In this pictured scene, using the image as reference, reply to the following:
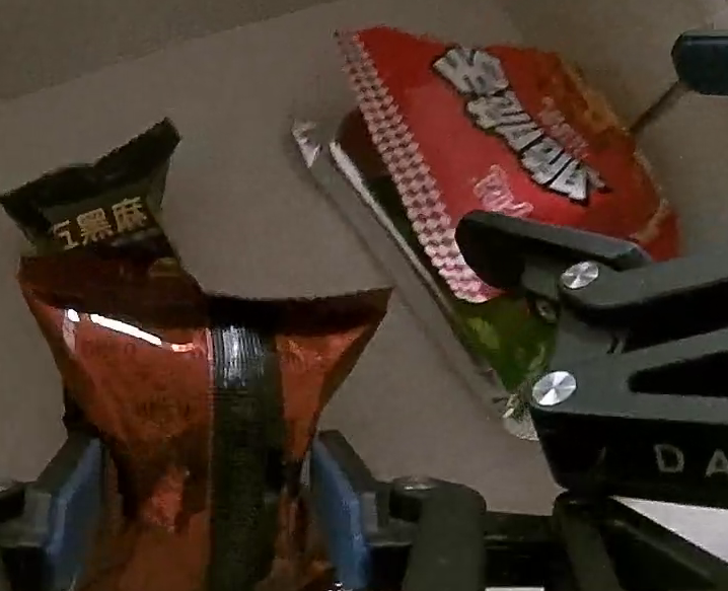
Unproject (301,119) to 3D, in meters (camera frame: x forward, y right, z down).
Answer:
(0.256, -0.020, -0.060)

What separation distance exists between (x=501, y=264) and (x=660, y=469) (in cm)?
7.6

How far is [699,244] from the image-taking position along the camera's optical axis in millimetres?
258

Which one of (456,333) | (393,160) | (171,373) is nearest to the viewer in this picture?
(171,373)

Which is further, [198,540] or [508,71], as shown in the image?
[508,71]

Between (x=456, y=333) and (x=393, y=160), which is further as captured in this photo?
(x=456, y=333)

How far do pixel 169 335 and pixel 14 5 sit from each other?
0.128 m

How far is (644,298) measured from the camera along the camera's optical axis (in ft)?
0.397

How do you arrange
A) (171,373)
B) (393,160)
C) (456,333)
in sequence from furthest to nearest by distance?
1. (456,333)
2. (393,160)
3. (171,373)

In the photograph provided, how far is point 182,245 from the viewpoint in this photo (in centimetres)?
23.6

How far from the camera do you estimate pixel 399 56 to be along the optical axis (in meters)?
0.230

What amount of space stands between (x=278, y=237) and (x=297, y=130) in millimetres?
38

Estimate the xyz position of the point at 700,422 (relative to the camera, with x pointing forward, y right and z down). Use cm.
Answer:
(9.1, 4.4, 1.6)

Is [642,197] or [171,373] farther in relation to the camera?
[642,197]

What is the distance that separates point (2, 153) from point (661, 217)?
0.219 meters

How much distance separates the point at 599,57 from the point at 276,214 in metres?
0.137

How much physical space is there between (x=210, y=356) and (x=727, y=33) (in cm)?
16.2

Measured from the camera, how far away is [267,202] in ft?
0.816

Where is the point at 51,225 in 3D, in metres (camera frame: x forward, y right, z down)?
(0.195, -0.085, -0.019)

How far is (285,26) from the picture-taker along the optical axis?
272 millimetres

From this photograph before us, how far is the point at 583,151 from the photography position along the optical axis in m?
0.229

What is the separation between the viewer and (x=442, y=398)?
0.245 metres

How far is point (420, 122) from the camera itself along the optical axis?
218 mm
